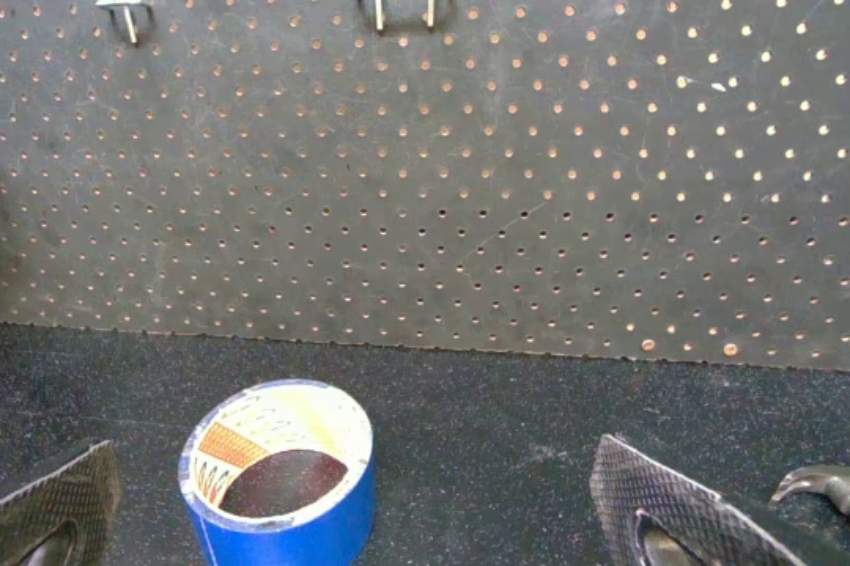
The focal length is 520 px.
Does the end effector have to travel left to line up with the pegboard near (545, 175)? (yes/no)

No

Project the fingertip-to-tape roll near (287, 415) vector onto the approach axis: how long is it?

The forward distance from the fingertips along the approach axis to the tape roll is 14.0 centimetres.

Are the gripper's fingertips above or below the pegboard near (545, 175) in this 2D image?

In the 2D image, the gripper's fingertips are below the pegboard near (545, 175).

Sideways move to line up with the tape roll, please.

Relative to the jaws, the side-to-side position of the tape roll is 4.0 centimetres to the left.

